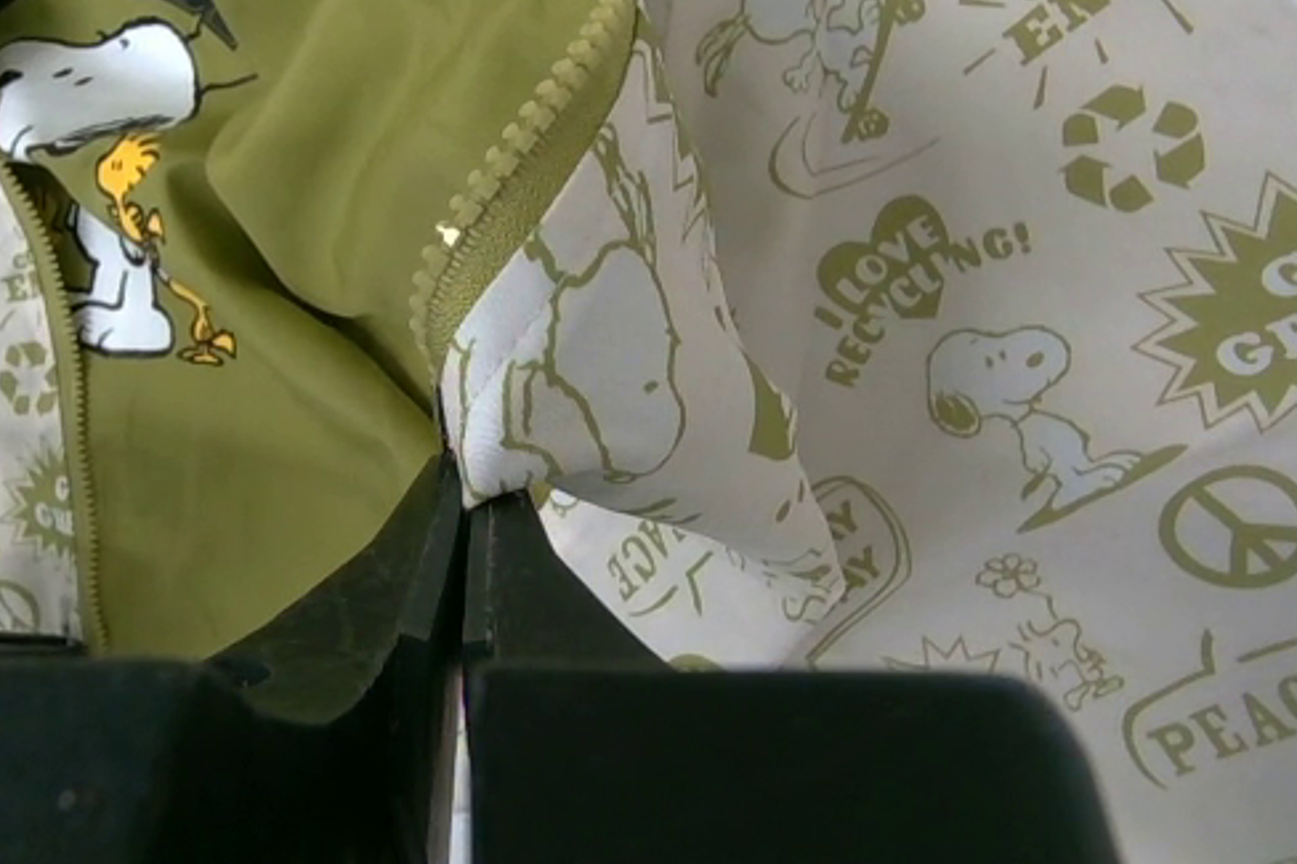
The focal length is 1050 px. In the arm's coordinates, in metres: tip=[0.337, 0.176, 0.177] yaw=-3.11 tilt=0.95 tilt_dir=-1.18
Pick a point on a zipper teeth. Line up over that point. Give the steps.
Zipper teeth: pixel (522, 144)
Where the gripper would land: (811, 400)
Error right in the image ≈ 0.018 m, after correcting for the viewing angle (in raw pixels, the point is left of the landing spot)
Error up in the image ≈ 0.042 m
Image right, in the arm's axes = (cos(yaw), sin(yaw)) = (cos(-3.11), sin(-3.11)) = (-1.000, -0.032)
Image up, in the arm's axes = (-sin(yaw), cos(yaw)) = (0.032, -1.000)
Move = error right × image right + error up × image up = 0.018 × (-1.000, -0.032) + 0.042 × (0.032, -1.000) = (-0.017, -0.043) m
Goal = tip + move = (0.337, 0.176) + (-0.017, -0.043) = (0.320, 0.133) m
Distance to move = √((-0.017)² + (-0.043)²) = 0.046 m
Already lined up (within 0.02 m)? 0.046 ≥ 0.02, so no
